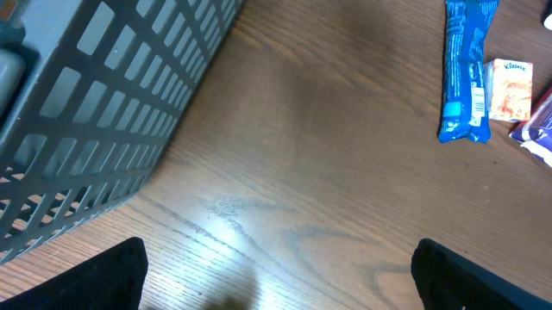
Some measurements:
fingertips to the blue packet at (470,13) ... 42.3 cm
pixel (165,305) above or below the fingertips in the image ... below
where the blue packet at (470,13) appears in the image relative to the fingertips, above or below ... above
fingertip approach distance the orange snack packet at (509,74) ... 29.1 cm
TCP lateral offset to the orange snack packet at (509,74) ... right: 29.4 cm
